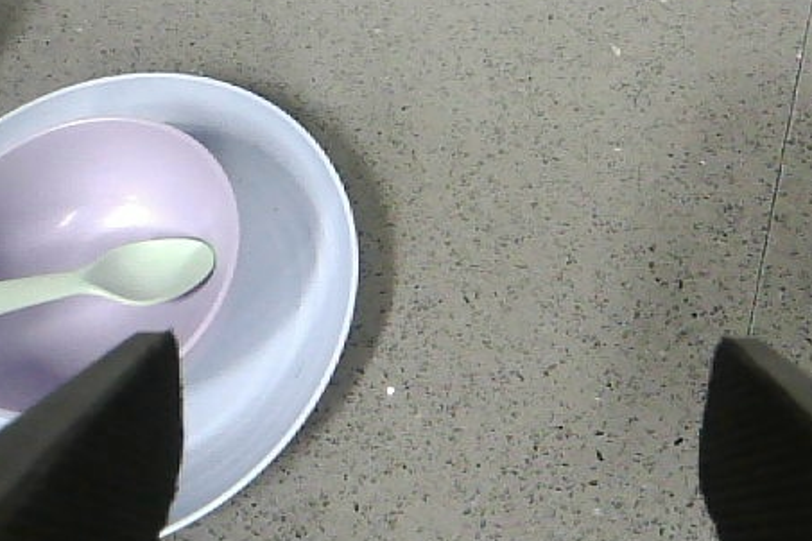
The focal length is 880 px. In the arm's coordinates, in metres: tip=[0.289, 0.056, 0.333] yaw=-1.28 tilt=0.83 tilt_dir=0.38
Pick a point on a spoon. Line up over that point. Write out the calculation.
Spoon: at (158, 269)
Where the gripper would land: (501, 539)
Gap right in the picture ≈ -0.154 m
Gap up in the picture ≈ 0.113 m
Picture right, in the arm's axes = (cos(yaw), sin(yaw)) = (cos(-1.28), sin(-1.28)) = (0.287, -0.958)
Picture up, in the arm's axes = (-sin(yaw), cos(yaw)) = (0.958, 0.287)
Move = gap right × picture right + gap up × picture up = -0.154 × (0.287, -0.958) + 0.113 × (0.958, 0.287) = (0.064, 0.180) m
New position = tip + move = (0.289, 0.056) + (0.064, 0.180) = (0.353, 0.236) m
Length of the move = √(0.064² + 0.180²) = 0.191 m
Lined up before moving (within 0.02 m)? 0.191 ≥ 0.02, so no
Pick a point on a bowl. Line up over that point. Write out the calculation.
Bowl: at (90, 187)
Where the gripper would land: (501, 539)
Gap right in the picture ≈ -0.195 m
Gap up in the picture ≈ 0.157 m
Picture right, in the arm's axes = (cos(yaw), sin(yaw)) = (cos(-1.28), sin(-1.28)) = (0.287, -0.958)
Picture up, in the arm's axes = (-sin(yaw), cos(yaw)) = (0.958, 0.287)
Move = gap right × picture right + gap up × picture up = -0.195 × (0.287, -0.958) + 0.157 × (0.958, 0.287) = (0.094, 0.232) m
New position = tip + move = (0.289, 0.056) + (0.094, 0.232) = (0.383, 0.288) m
Length of the move = √(0.094² + 0.232²) = 0.250 m
Lined up before moving (within 0.02 m)? 0.250 ≥ 0.02, so no
